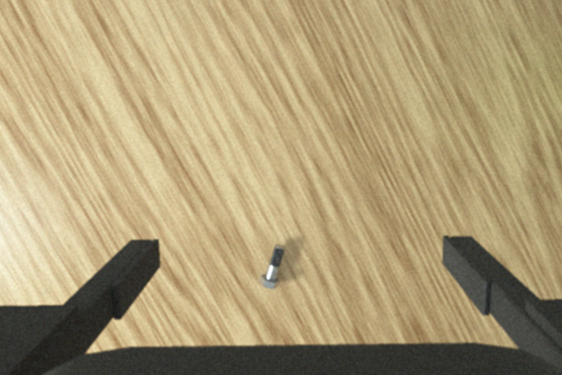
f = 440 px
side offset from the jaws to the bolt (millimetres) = left: 19
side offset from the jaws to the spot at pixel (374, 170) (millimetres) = right: 53
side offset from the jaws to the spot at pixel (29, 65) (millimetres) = left: 189
